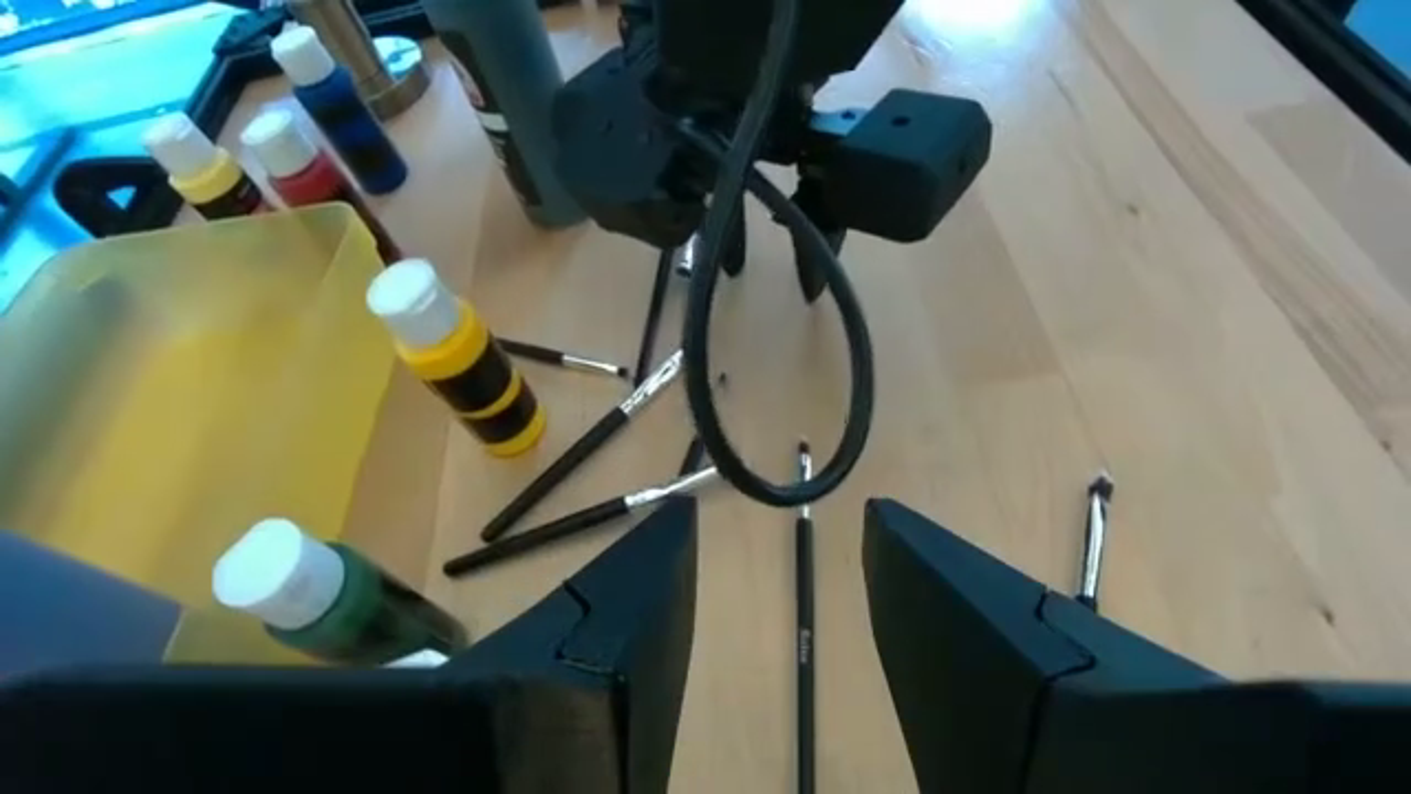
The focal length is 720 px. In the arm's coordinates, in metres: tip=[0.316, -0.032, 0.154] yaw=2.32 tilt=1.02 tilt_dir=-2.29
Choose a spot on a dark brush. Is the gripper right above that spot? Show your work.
Dark brush: at (803, 585)
Spot straight below the gripper: (827, 757)
Error right in the image ≈ -0.004 m
Error up in the image ≈ 0.058 m
Image right, in the arm's axes = (cos(yaw), sin(yaw)) = (cos(2.32), sin(2.32)) = (-0.681, 0.732)
Image up, in the arm's axes = (-sin(yaw), cos(yaw)) = (-0.732, -0.681)
Move = error right × image right + error up × image up = -0.004 × (-0.681, 0.732) + 0.058 × (-0.732, -0.681) = (-0.040, -0.042) m
Target = tip + move = (0.316, -0.032) + (-0.040, -0.042) = (0.276, -0.074) m
Length of the move = √((-0.040)² + (-0.042)²) = 0.058 m
Lined up (within 0.02 m)? 0.058 ≥ 0.02, so no
